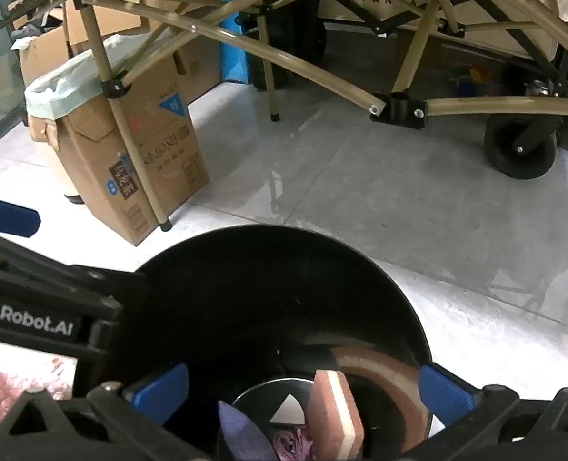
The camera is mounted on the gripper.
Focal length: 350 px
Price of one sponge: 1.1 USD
What is the distance between the camera and the black bin at <266, 271>, in inches?
11.1 inches

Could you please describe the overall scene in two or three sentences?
A robot gripper with blue-padded fingers is positioned over a round black container holding a pink-and-cream block and some purple items. Behind it, on a grey tiled floor, stand a cardboard box with a plastic liner and a tan metal folding frame. A black wheel is also visible on the right.

Please verify whether the lens is less than 24 inches from the pink-and-cream sponge at <336, 416>. (Y/N)
Y

Is the camera closer to point <502, 103> than to the point at <241, 435>? (Y/N)
Y

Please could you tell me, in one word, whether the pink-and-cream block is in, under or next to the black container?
In

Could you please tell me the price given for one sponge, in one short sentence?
The price given for one sponge is 1.1 USD.

Ranking point <222, 106> and point <399, 293> by distance from the camera, which comes out farther?
point <222, 106>

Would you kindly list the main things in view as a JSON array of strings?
["robot gripper", "black container", "pink-and-cream block", "purple items", "cardboard box", "plastic liner", "tan metal frame", "black wheel", "tiled floor"]

